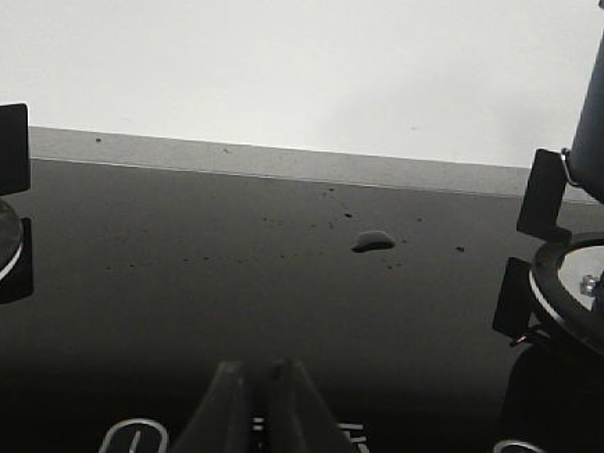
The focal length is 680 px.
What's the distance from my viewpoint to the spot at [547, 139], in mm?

Roughly 591 millimeters from the viewpoint.

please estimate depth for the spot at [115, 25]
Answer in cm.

About 52.2 centimeters.

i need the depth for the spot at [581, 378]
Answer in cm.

Maybe 30.0 centimeters.

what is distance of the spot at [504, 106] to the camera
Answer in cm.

About 57.5 centimeters from the camera.

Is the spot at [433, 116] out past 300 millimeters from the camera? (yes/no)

Yes.

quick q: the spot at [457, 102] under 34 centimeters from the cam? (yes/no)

No.

